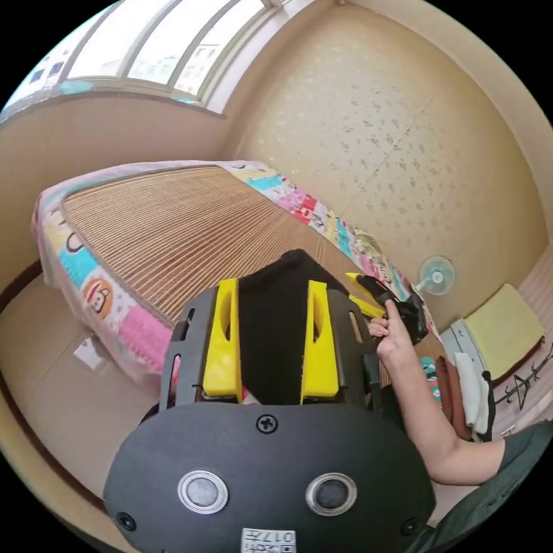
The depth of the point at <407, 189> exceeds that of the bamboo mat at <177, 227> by 84 cm.
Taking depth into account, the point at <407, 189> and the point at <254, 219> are 150 cm apart.
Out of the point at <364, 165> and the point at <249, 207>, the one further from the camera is the point at <364, 165>.
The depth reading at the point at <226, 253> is 47 cm.
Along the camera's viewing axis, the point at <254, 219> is 69 cm out.
